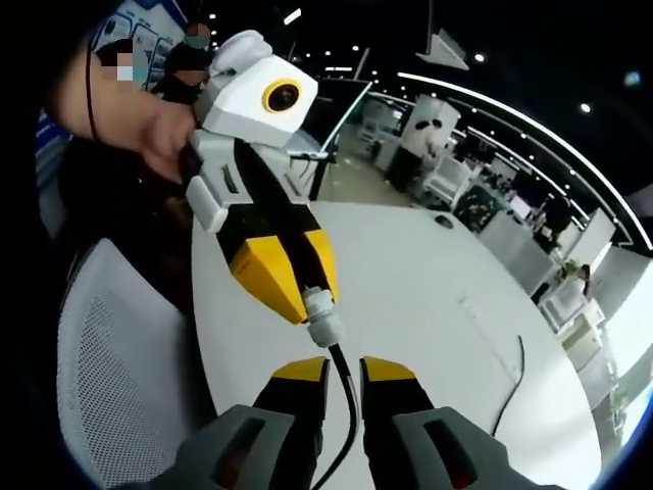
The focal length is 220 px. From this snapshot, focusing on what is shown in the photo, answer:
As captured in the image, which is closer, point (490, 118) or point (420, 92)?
point (490, 118)

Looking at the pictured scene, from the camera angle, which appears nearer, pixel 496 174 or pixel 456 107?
pixel 496 174

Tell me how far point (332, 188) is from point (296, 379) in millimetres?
2709

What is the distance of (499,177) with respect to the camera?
2.801 meters

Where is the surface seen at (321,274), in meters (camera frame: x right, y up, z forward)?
(-0.008, -0.012, 0.123)

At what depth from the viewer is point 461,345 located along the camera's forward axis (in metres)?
0.388

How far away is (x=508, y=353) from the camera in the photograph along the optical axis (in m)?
0.406

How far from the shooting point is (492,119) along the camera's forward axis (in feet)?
10.309

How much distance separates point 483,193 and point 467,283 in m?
2.351

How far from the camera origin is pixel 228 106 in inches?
3.82

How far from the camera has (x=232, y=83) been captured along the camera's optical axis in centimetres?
8.8

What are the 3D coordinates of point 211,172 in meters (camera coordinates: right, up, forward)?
(-0.071, 0.047, 0.102)

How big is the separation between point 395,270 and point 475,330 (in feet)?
0.884

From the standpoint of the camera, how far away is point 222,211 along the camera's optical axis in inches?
3.88

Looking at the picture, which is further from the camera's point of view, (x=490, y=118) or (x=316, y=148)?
(x=490, y=118)

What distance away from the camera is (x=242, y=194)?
0.363 feet

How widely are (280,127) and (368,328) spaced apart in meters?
0.331
